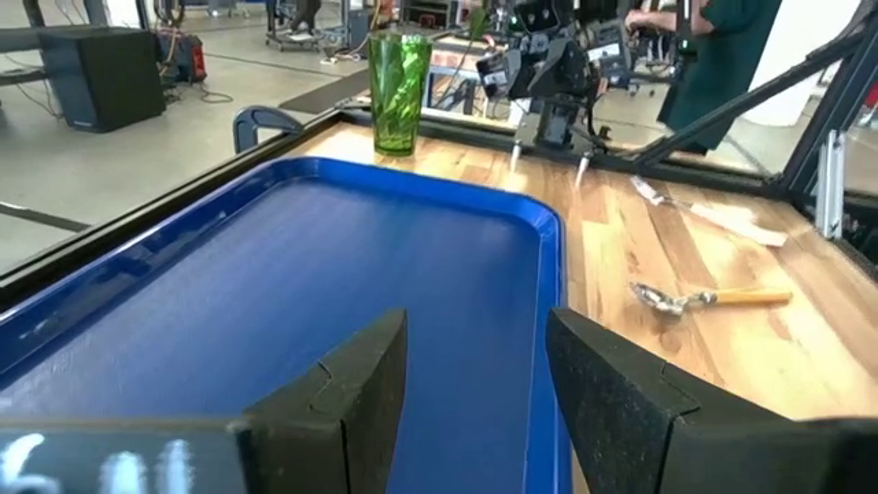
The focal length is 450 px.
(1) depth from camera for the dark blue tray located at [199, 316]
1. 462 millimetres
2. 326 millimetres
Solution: 2
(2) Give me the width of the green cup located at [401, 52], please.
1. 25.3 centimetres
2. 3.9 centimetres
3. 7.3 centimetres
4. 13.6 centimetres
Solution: 3
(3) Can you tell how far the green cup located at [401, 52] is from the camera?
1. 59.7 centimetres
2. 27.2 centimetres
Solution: 1
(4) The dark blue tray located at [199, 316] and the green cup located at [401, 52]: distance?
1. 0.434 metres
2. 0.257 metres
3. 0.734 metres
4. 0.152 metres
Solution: 1
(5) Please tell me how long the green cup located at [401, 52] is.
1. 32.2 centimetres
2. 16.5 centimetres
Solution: 2
